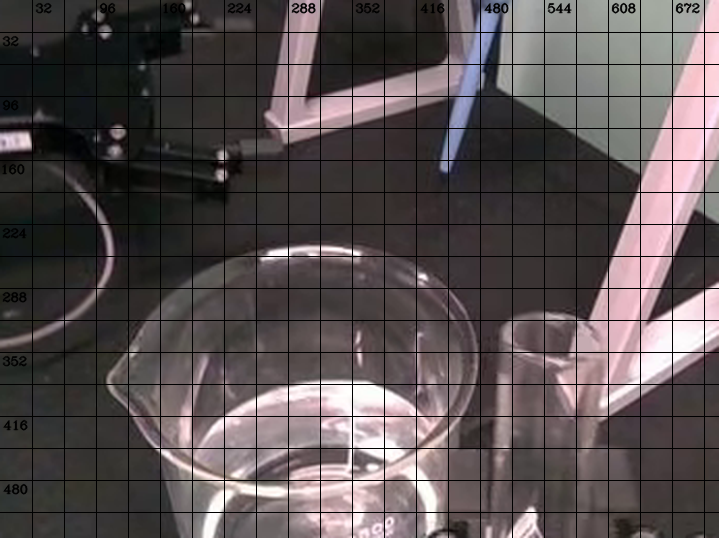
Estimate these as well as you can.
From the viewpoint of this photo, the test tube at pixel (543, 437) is 6 in away.
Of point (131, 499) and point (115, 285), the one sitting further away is point (115, 285).
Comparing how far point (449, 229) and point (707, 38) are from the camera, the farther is point (449, 229).
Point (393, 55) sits 25 in from the camera.
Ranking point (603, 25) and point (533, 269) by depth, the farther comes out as point (603, 25).
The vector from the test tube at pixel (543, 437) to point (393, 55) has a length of 21 in.
